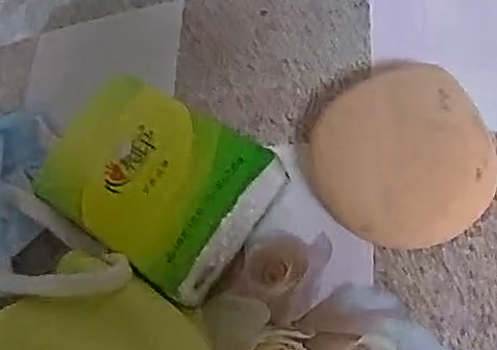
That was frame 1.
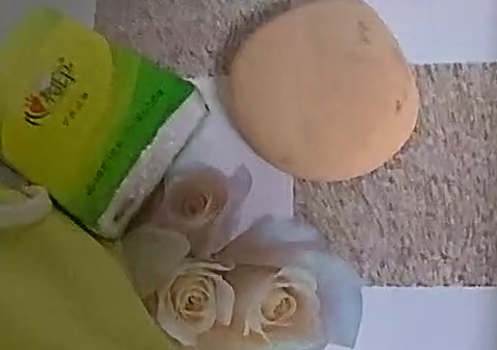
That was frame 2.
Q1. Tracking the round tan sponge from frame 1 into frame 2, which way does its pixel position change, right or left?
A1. left

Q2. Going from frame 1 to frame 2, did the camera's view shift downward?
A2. yes

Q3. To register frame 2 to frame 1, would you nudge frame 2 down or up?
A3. down

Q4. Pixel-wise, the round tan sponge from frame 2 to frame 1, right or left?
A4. right

